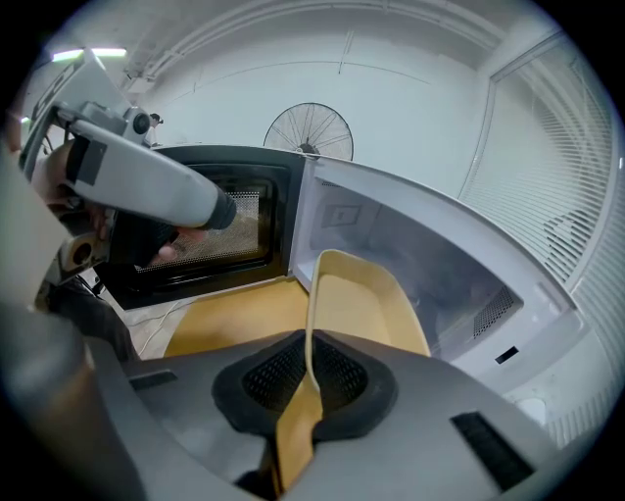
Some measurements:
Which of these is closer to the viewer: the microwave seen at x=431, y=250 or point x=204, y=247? point x=204, y=247
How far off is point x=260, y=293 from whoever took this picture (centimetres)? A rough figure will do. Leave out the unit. 28
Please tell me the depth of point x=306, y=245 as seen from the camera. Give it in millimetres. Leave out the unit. 291
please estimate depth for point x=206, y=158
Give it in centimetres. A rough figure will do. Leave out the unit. 13
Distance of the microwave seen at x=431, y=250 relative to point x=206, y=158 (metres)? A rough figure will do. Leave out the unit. 0.47
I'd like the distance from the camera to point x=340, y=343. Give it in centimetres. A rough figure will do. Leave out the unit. 8
